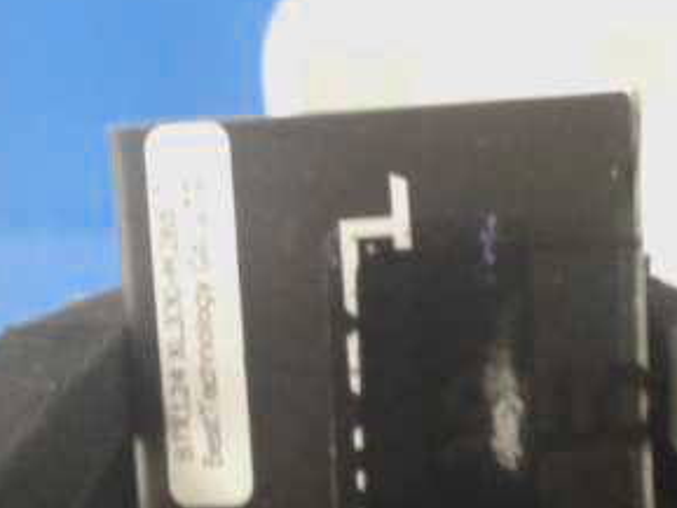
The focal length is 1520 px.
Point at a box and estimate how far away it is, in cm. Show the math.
Pixel: (385, 305)
Edge pixels: (138, 441), (645, 409)
Apparent size = √((645 - 138)² + (441 - 409)²) = 508 px
Actual size ≈ 4.4 cm
Depth = focal length × actual size / apparent size = 1520 × 4.4 / 508 = 13.2 cm
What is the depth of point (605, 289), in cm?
13.1
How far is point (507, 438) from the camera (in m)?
0.133
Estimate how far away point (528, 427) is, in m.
0.132
